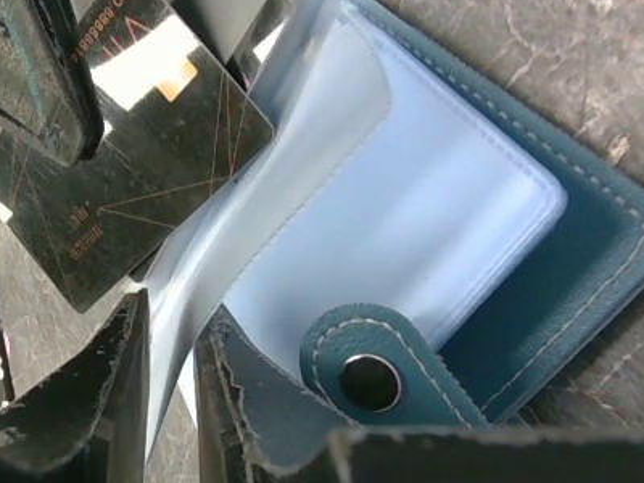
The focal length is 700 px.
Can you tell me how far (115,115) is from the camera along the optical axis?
0.554ft

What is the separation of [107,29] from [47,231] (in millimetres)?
60

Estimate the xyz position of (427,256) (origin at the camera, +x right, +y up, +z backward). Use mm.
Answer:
(17, -3, -124)

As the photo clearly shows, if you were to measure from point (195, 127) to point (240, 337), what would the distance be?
0.208 ft

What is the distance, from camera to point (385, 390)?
10.4cm

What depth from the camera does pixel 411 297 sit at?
12.4 cm

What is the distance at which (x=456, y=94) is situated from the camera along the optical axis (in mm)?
127

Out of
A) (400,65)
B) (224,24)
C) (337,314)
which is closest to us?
(337,314)

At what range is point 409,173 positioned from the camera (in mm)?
128

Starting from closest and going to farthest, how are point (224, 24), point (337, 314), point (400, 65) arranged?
point (337, 314) < point (400, 65) < point (224, 24)

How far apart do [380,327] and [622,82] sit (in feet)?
0.178

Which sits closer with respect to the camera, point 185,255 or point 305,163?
point 305,163

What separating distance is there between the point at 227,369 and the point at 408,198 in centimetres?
4.8

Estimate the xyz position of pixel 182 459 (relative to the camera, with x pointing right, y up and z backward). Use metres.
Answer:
(-0.038, -0.060, -0.188)

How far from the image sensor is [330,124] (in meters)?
0.140

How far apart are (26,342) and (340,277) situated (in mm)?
165

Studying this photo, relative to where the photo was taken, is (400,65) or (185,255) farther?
(185,255)

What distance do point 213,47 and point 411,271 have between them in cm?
7.1

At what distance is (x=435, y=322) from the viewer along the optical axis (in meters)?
0.120

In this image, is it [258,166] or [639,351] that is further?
[258,166]

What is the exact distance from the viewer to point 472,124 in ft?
0.399

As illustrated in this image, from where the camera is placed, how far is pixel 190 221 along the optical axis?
165 mm

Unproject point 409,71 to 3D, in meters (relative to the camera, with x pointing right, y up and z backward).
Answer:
(0.015, 0.031, -0.131)
